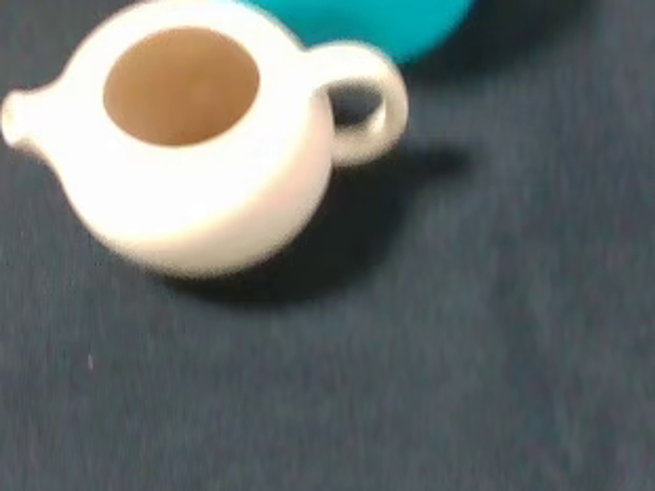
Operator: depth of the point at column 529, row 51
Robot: Roughly 46.4 cm.
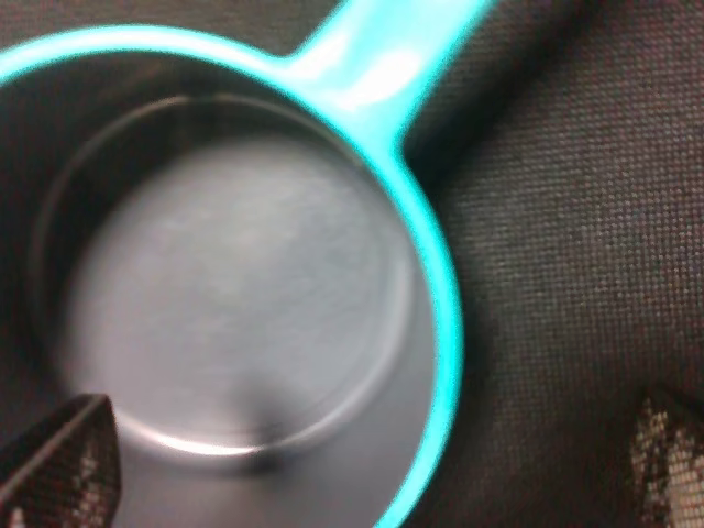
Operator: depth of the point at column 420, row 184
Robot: Roughly 17.3 cm.
